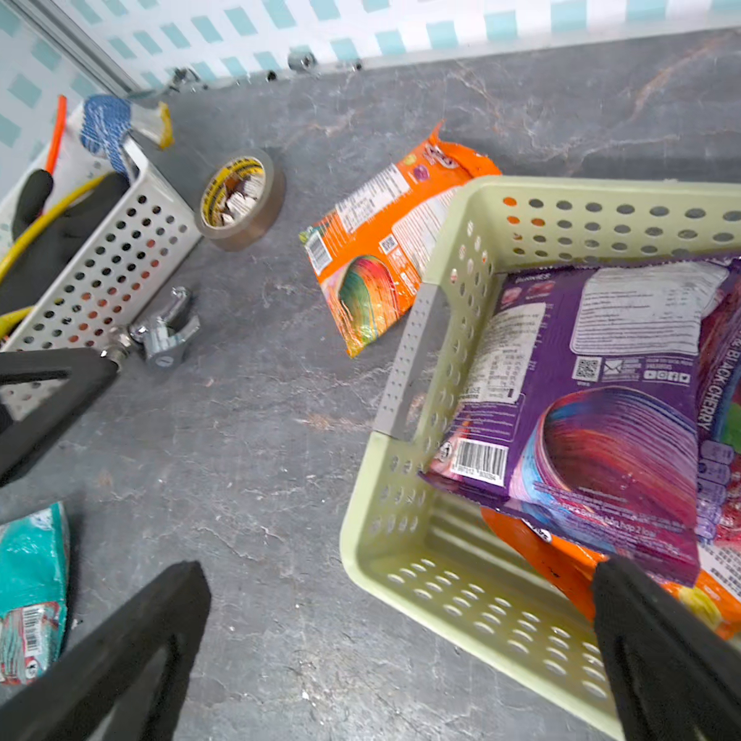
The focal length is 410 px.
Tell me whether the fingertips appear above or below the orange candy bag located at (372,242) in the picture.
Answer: below
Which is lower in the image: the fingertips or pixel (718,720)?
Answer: pixel (718,720)
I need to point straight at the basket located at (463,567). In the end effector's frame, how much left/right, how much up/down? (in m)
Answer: right by 0.038 m / down by 0.130 m
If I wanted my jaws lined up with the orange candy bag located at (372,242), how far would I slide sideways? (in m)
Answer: left by 0.023 m
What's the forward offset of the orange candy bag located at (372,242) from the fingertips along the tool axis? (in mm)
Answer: 258 mm
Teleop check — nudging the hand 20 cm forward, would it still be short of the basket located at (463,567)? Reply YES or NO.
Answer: NO
